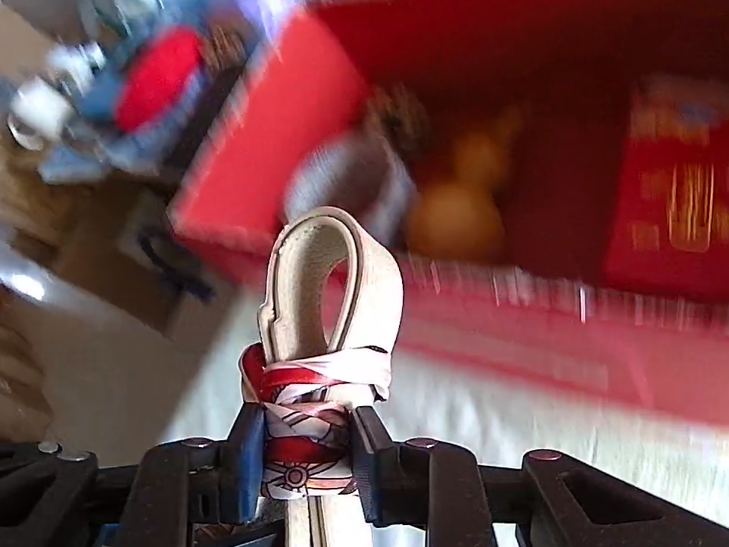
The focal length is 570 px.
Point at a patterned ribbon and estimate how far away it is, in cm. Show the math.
Position in the image: (306, 428)
Opposite edges: (312, 492), (316, 357)
Apparent size = √((316 - 312)² + (492 - 357)²) = 135 px
Actual size ≈ 3.2 cm
Distance from the camera = focal length × actual size / apparent size = 570 × 3.2 / 135 = 13.5 cm
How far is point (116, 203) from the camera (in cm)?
139.4
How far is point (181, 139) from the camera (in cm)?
64.0
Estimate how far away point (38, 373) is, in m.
2.02
